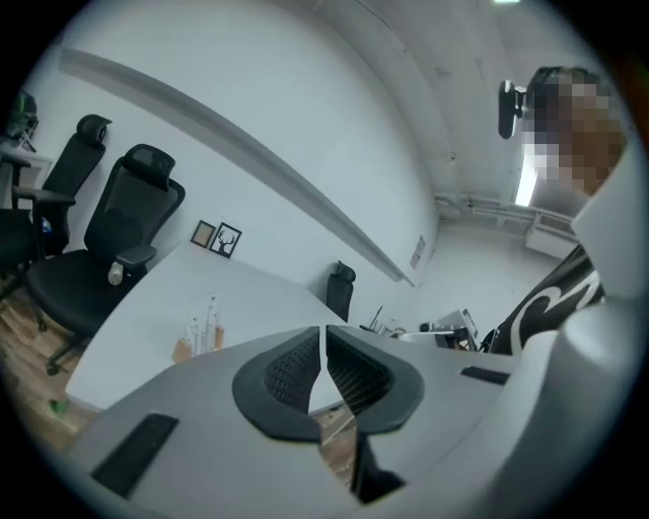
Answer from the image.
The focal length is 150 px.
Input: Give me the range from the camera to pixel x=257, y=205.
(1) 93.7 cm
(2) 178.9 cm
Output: 1
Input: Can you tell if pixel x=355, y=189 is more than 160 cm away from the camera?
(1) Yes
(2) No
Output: 2
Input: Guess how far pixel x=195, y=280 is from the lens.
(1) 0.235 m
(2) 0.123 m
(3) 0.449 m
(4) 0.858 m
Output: 3
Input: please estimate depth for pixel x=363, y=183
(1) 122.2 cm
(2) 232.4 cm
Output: 1
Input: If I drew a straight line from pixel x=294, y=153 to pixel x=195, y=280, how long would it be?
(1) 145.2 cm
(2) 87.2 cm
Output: 2
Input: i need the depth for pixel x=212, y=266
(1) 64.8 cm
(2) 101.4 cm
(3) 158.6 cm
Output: 1
